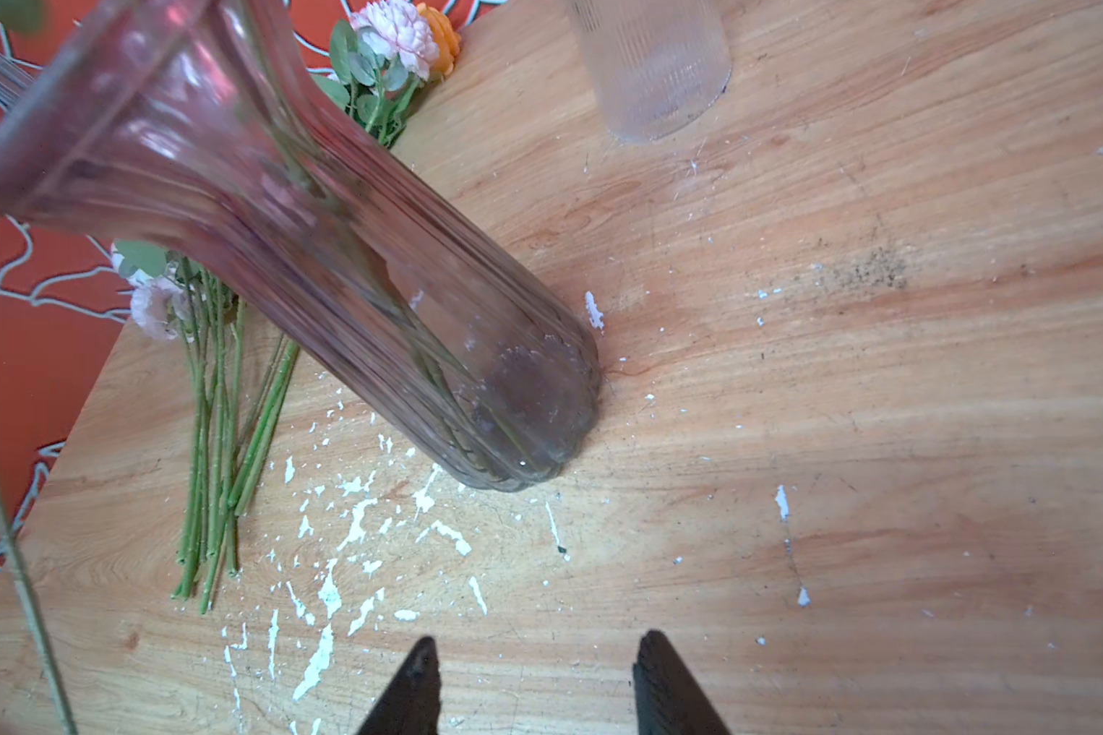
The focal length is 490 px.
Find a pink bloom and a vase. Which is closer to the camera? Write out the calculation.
Pink bloom: at (395, 34), depth ≈ 44.2 cm
Vase: at (174, 136), depth ≈ 10.3 cm
Compare the depths: 10.3 < 44.2
Answer: vase
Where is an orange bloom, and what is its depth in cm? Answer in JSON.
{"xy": [449, 43], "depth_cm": 50.2}
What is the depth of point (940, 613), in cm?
16.0
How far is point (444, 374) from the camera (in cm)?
18.5
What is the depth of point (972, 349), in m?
0.186
